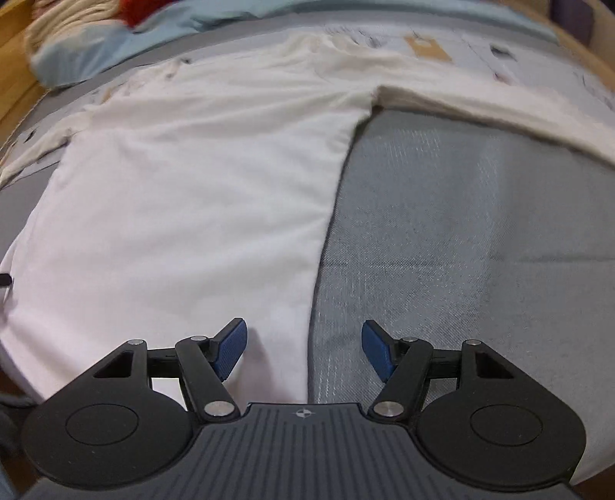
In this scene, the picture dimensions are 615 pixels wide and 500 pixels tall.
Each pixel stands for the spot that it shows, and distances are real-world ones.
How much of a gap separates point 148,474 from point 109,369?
48mm

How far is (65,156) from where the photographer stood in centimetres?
32.1

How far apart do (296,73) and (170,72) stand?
0.939 feet

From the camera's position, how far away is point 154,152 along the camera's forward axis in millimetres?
266

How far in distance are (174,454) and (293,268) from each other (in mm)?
150

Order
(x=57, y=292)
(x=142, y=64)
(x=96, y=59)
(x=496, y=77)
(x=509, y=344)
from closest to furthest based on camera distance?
(x=509, y=344) → (x=57, y=292) → (x=496, y=77) → (x=142, y=64) → (x=96, y=59)

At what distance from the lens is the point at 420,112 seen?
0.25m

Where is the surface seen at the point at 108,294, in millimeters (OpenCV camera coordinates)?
(-162, 30, 197)

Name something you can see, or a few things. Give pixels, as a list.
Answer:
- light blue sheet (134, 34)

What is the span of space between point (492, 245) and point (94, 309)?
1.034ft

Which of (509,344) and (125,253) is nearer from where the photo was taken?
(509,344)

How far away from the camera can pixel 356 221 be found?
198 mm

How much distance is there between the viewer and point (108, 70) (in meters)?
0.58

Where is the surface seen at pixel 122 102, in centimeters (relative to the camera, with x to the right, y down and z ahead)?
(-27.4, -23.5, 32.4)

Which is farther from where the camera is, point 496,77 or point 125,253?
point 496,77

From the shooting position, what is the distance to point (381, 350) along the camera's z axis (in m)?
0.10

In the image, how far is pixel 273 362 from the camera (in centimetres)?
15.8

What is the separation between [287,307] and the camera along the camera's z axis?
0.17m
